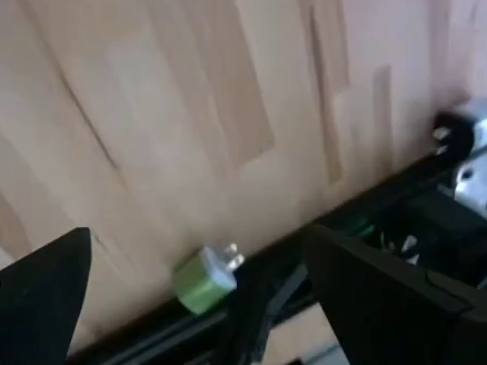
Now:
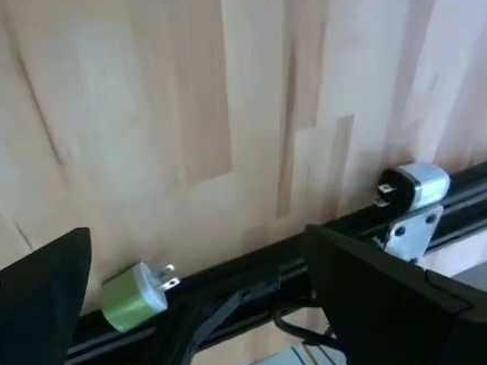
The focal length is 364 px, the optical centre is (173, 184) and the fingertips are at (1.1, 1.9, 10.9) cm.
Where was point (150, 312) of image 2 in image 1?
[221, 292]
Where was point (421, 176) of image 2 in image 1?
[479, 114]
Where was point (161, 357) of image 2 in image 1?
[238, 337]
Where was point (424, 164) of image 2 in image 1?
[481, 99]
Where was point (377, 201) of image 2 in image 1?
[435, 147]
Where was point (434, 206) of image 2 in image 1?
out of view
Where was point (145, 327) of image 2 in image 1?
[219, 307]
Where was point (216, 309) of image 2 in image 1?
[283, 283]
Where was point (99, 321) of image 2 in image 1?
[176, 307]
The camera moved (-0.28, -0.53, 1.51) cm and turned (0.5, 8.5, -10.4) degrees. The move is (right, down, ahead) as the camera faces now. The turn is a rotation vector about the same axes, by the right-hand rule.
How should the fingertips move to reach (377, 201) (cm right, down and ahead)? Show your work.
In image 1: (435, 147)
Lens distortion: small, but the shift is too small to rely on once the turn is undone
Depth by eye: about 28.3 cm
Right of the camera: about 16.1 cm
Down from the camera: about 1.3 cm
From the fingertips = (right, down, depth) - fingertips = (16.1, 1.3, 28.3) - (1.1, 1.9, 10.9) = (15.0, -0.6, 17.4) cm
Between the fingers? no
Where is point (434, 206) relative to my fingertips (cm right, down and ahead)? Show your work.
In image 1: out of view, so can't triangulate
Depth by eye: about 28.3 cm
Right of the camera: about 20.6 cm
Down from the camera: about 1.7 cm
From the fingertips = (right, down, depth) - fingertips = (20.6, 1.7, 28.3) - (1.1, 1.9, 10.9) = (19.5, -0.2, 17.4) cm
Between the fingers? no
